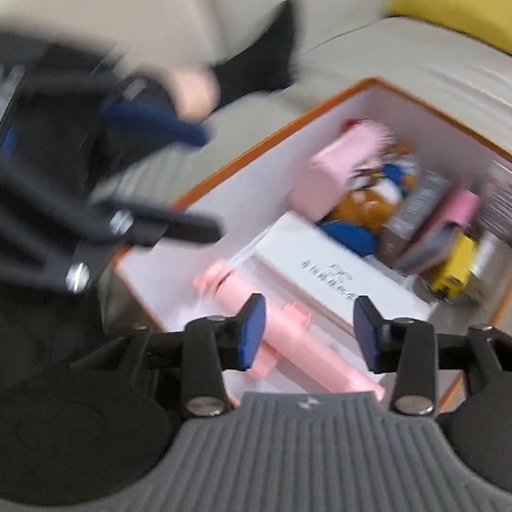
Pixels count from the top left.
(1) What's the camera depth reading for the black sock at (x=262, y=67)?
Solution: 0.551 m
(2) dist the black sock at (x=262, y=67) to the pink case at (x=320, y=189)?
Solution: 0.335 m
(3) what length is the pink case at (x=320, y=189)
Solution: 0.119 m
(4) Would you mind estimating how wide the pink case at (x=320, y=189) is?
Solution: 0.035 m
